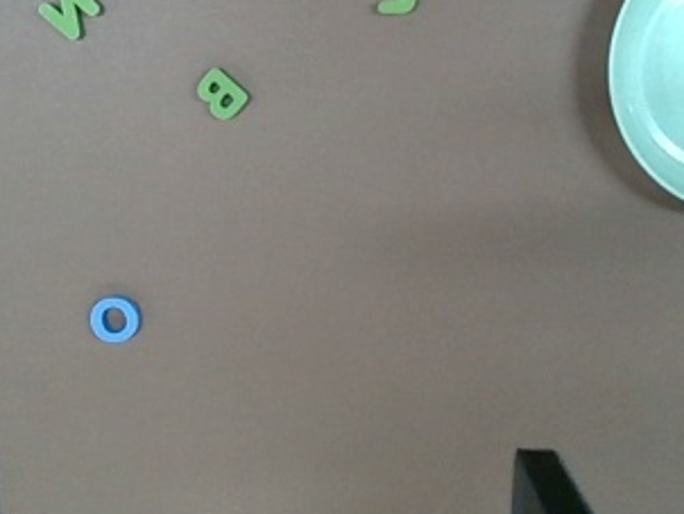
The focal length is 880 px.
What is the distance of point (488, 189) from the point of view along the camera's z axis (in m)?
0.597

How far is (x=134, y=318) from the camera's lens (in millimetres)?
609

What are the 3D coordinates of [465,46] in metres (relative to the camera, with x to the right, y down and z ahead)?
(0.081, -0.140, 0.572)

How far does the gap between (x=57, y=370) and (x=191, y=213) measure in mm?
147

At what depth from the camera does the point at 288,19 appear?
563 mm

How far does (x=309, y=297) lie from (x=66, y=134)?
198 mm

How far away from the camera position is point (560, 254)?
0.611 metres

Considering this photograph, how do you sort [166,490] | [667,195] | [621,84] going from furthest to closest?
[166,490]
[667,195]
[621,84]

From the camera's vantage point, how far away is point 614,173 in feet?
1.962

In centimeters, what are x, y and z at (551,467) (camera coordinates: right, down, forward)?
(3.3, 3.3, 14.6)

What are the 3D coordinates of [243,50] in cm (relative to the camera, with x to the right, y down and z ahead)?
(-6.5, -13.6, 56.7)

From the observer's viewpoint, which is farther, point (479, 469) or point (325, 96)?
point (479, 469)

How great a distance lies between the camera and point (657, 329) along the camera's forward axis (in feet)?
2.057

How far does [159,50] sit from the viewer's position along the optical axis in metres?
0.565

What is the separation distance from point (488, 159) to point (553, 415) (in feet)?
0.622

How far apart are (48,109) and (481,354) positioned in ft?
1.115

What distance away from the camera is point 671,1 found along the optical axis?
566 millimetres

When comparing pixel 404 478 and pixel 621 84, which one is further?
pixel 404 478

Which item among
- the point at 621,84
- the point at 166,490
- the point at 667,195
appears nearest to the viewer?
the point at 621,84

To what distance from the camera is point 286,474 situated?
0.643 meters

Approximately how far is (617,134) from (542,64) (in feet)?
0.231

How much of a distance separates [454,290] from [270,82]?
0.190m

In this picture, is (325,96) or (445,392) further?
(445,392)
